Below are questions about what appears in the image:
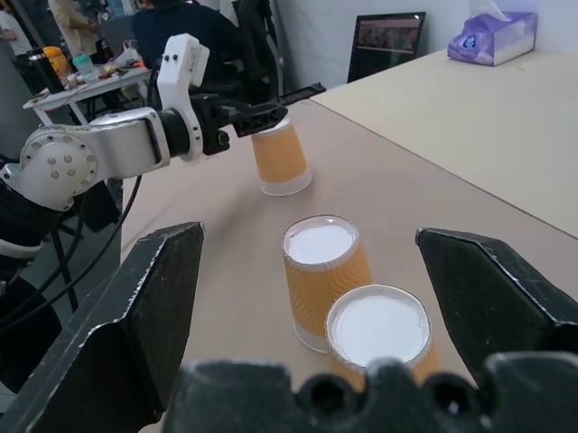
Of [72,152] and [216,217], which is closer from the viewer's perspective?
[72,152]

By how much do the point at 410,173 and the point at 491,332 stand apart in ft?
1.28

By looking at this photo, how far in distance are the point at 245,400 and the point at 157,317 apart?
0.091ft

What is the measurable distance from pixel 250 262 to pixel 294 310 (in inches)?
4.39

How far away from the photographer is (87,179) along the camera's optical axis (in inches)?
12.47

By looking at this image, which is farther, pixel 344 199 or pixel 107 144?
pixel 344 199

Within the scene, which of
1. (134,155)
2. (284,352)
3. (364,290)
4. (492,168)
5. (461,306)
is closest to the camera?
(461,306)

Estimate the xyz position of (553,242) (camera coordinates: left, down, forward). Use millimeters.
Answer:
(-228, 24, 299)

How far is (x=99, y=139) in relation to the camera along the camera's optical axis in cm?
31.3

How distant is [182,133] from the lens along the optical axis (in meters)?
0.35

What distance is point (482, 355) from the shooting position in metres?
0.07

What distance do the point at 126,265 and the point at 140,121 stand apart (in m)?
0.30

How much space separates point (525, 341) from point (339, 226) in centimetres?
18.9

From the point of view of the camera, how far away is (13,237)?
1.013 feet

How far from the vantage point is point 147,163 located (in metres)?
0.34

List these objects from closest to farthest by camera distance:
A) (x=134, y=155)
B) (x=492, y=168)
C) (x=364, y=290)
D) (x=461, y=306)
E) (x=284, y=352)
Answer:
(x=461, y=306) → (x=364, y=290) → (x=284, y=352) → (x=134, y=155) → (x=492, y=168)

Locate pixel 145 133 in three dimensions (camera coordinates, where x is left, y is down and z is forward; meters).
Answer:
(0.130, -0.076, 0.335)

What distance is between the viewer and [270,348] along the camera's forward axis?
278 millimetres

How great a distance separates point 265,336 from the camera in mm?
288

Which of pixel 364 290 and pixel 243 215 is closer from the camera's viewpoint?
pixel 364 290

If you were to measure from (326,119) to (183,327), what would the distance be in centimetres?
60.5

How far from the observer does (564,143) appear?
41.1 centimetres

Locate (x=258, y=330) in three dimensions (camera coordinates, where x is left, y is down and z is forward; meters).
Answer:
(0.021, 0.096, 0.295)
